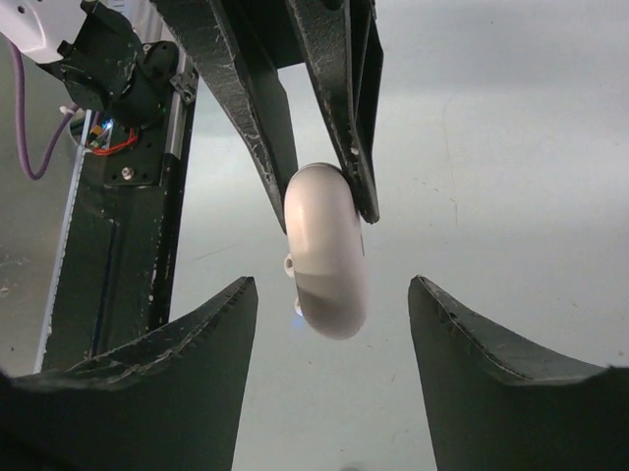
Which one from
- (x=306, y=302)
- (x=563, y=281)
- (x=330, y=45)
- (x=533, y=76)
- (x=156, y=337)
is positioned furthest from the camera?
(x=533, y=76)

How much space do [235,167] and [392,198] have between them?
0.619ft

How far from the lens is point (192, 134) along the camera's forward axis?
528mm

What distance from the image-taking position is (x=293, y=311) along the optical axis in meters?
0.446

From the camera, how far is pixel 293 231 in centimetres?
14.8

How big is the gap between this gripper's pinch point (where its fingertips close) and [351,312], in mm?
12

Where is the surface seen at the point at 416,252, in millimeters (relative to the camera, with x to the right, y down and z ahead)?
(107, 18, 439)

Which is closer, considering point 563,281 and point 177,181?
point 563,281

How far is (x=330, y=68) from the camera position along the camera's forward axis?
0.135 metres

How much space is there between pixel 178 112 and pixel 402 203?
0.302 m

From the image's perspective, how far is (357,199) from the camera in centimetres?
15.8

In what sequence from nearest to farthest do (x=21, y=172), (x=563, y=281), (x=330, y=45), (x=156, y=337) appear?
(x=156, y=337) < (x=330, y=45) < (x=563, y=281) < (x=21, y=172)

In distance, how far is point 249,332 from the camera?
13.6cm

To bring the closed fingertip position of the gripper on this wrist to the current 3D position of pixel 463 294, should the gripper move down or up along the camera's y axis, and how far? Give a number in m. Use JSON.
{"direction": "down", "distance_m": 0.042}

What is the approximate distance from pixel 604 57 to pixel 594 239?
21.7 cm

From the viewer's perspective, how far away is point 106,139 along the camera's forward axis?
0.539m

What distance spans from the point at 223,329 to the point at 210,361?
12 millimetres

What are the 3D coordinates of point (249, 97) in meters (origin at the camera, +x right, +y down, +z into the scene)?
(-0.022, -0.047, 0.144)

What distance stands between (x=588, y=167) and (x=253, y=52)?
1.362 feet

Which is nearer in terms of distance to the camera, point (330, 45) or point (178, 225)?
point (330, 45)

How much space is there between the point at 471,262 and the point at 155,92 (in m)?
0.418

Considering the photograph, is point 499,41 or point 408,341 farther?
point 499,41

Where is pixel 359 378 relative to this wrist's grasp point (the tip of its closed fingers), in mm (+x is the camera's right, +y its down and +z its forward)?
(38, 124, 267)

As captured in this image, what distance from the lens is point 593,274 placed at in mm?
402

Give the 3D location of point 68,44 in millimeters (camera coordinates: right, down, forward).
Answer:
(-229, -178, 401)

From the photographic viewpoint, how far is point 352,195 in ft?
0.517

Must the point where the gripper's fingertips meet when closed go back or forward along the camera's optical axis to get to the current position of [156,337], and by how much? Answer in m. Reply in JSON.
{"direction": "back", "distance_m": 0.057}
